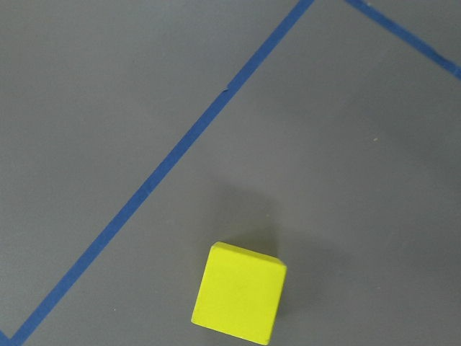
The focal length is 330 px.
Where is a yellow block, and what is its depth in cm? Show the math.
Location: (242, 281)
Edges: (202, 282), (278, 303)
Apparent size = sqrt((278 - 202)**2 + (303 - 282)**2) = 79 px
Actual size ~ 4.9 cm
Depth = focal length * actual size / apparent size = 330 * 4.9 / 79 = 20.5 cm
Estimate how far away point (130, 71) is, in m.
0.287
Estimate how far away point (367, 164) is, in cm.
27.0
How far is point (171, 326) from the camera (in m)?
0.256
